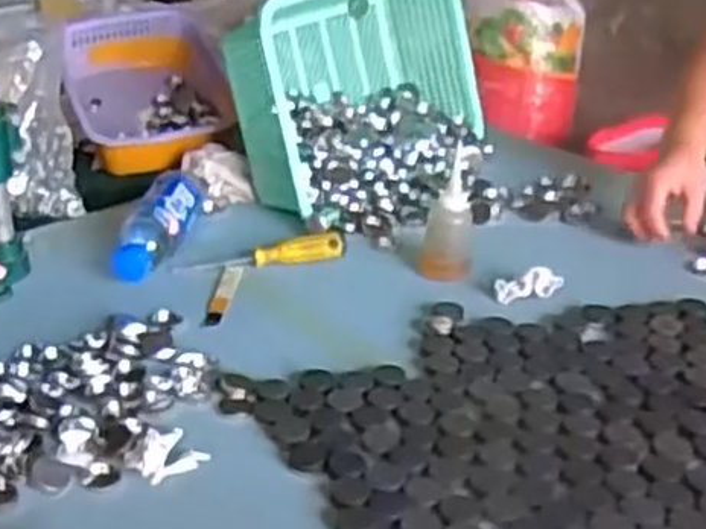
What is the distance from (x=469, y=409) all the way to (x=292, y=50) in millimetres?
658

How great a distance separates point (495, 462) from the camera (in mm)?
900

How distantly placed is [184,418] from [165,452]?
0.062m

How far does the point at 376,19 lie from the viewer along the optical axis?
1543mm

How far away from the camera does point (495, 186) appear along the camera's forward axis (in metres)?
1.439

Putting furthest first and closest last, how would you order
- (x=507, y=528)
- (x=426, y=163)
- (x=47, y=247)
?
(x=426, y=163) → (x=47, y=247) → (x=507, y=528)

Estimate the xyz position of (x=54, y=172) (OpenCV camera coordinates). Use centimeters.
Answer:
(-39.3, -12.1, 133.0)

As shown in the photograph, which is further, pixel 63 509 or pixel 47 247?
pixel 47 247

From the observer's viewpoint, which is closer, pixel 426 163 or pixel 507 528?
pixel 507 528

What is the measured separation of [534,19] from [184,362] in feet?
6.373

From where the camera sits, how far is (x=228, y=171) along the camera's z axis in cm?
139.2

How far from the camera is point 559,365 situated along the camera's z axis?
3.410 feet

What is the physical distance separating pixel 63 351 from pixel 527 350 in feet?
1.528

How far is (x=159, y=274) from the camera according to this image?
1171 mm

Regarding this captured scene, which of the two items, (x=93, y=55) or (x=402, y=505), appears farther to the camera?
(x=93, y=55)

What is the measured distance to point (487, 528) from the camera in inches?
32.67

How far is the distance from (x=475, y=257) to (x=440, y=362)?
23.0 centimetres

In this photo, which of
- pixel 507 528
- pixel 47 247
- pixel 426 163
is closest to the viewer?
pixel 507 528

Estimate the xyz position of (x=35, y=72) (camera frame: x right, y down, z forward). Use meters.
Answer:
(-0.392, -0.237, 1.253)

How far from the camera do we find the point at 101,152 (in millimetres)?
1484

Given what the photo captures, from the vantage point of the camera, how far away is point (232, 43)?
4.331 ft

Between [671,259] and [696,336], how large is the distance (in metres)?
0.187

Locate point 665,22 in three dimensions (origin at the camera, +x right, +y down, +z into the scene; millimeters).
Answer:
(765, -603, 2740)
